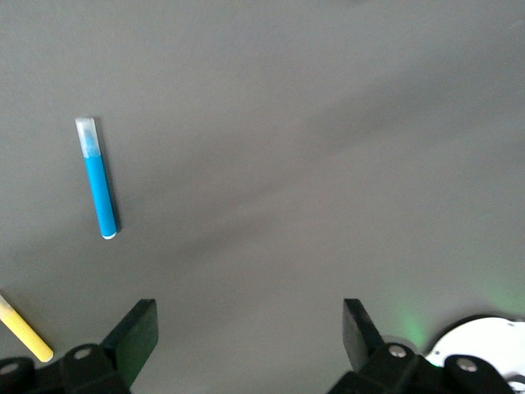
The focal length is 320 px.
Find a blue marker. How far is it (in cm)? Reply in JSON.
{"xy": [86, 129], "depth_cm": 29.0}
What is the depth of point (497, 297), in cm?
49.6
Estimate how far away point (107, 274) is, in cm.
38.5
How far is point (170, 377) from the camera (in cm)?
50.6
